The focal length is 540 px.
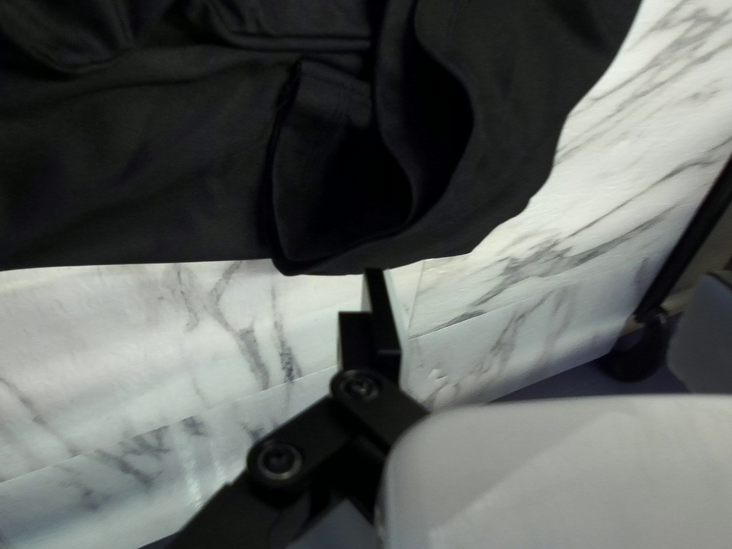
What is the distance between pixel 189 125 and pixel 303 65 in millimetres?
54

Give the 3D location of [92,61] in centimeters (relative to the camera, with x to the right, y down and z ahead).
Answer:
(-8.9, -6.9, 16.7)

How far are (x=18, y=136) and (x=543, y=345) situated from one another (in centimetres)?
49.7

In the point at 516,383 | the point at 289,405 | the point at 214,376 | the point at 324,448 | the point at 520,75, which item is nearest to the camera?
the point at 324,448

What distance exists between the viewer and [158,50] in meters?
0.185

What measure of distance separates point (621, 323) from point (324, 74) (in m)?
0.510

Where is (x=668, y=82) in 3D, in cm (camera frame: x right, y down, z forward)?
(20.0, -12.8, 37.7)

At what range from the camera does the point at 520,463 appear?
0.070 metres

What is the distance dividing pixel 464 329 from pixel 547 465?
0.393 meters

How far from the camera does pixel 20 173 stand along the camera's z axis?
0.605 feet

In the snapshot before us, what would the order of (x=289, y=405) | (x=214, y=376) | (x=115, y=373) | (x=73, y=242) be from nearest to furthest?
1. (x=73, y=242)
2. (x=115, y=373)
3. (x=214, y=376)
4. (x=289, y=405)

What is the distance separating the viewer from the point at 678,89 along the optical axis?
38.9cm

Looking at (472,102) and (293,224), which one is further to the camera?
(293,224)

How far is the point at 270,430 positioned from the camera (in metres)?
0.410

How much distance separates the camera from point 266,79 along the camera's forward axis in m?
0.221

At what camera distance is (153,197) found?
0.728 feet

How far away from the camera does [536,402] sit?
7.9 centimetres

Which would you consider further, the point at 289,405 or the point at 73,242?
the point at 289,405

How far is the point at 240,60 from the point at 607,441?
0.189 m

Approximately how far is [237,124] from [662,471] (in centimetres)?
19.9

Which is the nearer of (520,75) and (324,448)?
(324,448)

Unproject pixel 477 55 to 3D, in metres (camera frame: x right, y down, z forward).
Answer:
(0.048, -0.096, 0.242)

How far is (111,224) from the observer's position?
220mm
